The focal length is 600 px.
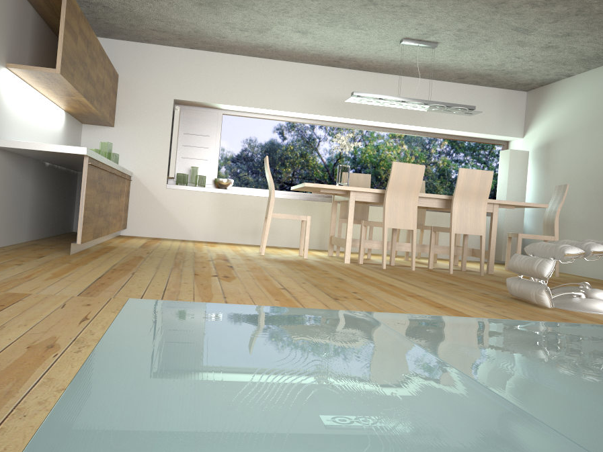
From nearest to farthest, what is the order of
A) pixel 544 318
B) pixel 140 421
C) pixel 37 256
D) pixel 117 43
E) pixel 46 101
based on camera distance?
pixel 140 421
pixel 544 318
pixel 37 256
pixel 46 101
pixel 117 43

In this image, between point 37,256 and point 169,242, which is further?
point 169,242

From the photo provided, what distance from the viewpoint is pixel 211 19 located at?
6.31m

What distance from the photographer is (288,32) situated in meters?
6.54

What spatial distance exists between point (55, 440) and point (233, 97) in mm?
6923

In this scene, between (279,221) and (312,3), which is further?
(279,221)

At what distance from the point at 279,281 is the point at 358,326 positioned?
146cm

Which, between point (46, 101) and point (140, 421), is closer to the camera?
point (140, 421)

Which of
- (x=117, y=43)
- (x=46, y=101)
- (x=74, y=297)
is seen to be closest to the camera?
(x=74, y=297)

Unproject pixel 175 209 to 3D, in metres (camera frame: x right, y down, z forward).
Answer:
(-1.62, -0.22, 7.60)

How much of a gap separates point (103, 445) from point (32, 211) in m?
4.86

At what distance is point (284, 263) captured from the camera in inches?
209

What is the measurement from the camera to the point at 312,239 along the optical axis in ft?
26.0

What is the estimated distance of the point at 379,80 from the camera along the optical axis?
8.03 m

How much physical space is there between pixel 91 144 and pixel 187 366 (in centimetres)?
634

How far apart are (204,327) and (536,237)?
521cm

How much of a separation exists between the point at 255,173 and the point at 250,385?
679cm

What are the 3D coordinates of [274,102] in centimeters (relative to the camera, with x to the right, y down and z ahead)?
(-35, -163, 778)

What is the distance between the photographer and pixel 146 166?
752cm

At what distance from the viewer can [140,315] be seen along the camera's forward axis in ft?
7.63

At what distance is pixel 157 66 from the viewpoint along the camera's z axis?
24.6 feet

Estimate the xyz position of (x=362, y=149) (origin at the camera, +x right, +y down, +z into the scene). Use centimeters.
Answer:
(86, -109, 846)

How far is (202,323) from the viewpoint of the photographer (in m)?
2.28
